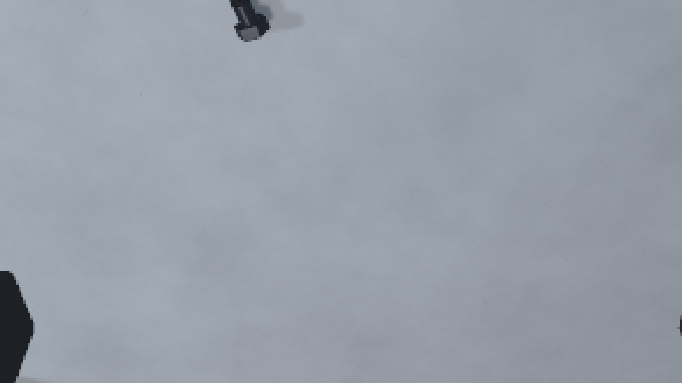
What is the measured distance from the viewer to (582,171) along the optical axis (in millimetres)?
344

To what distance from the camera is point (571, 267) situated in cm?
38.6

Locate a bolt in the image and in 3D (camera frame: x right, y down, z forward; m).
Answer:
(244, 10), at (-0.038, -0.073, 0.282)

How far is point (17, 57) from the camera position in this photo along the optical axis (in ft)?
1.016

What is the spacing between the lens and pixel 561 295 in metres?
0.400

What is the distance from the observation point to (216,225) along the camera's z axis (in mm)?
370

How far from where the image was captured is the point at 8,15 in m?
0.297
